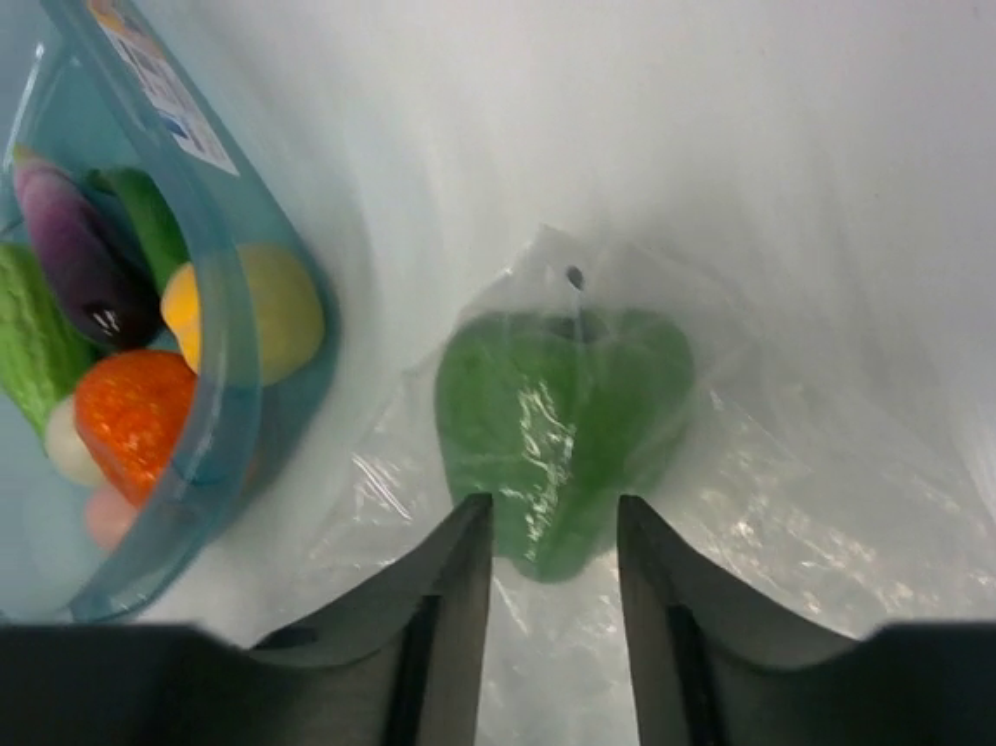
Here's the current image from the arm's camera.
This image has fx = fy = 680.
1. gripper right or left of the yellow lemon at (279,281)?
right
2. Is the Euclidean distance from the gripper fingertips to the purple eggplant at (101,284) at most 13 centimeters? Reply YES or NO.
NO
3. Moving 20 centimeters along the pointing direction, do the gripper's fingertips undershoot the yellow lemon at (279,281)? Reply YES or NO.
NO
